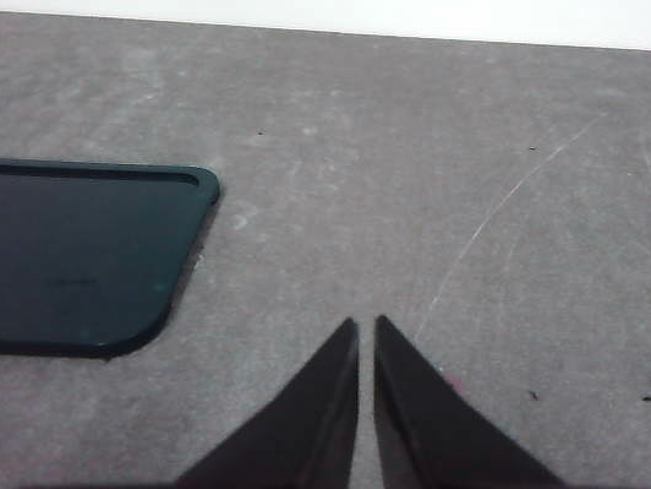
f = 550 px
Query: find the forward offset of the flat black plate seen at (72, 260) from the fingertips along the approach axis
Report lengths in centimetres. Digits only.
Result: 16.8
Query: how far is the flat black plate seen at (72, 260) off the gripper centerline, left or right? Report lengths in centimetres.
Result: left 16.0
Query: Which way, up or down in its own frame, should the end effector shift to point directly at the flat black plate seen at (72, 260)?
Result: down
